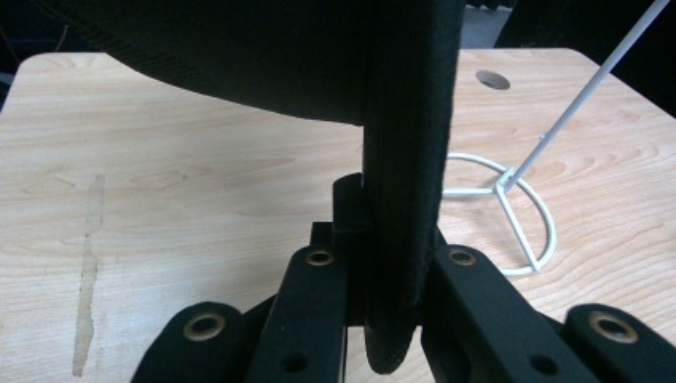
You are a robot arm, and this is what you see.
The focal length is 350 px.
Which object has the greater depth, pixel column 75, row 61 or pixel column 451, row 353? pixel column 75, row 61
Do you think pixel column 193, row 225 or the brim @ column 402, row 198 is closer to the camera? brim @ column 402, row 198
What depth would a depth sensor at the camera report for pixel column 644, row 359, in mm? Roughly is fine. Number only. 51
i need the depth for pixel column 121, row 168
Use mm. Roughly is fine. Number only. 267
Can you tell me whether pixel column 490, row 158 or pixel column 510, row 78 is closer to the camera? pixel column 490, row 158
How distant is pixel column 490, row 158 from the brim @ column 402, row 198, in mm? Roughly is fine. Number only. 334
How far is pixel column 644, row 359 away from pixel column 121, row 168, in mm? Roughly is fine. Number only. 306
